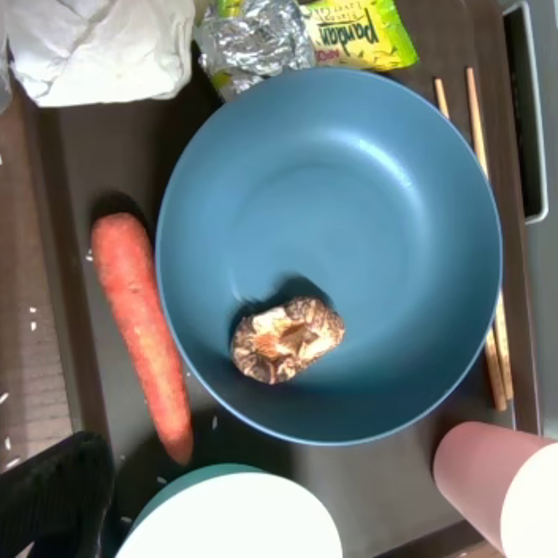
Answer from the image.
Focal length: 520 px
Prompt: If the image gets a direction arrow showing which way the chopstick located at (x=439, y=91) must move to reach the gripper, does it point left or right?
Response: left

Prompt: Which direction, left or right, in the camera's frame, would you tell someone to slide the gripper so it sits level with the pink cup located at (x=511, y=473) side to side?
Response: right

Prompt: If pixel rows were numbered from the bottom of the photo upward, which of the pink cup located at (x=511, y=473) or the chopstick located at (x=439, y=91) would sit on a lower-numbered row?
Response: the pink cup

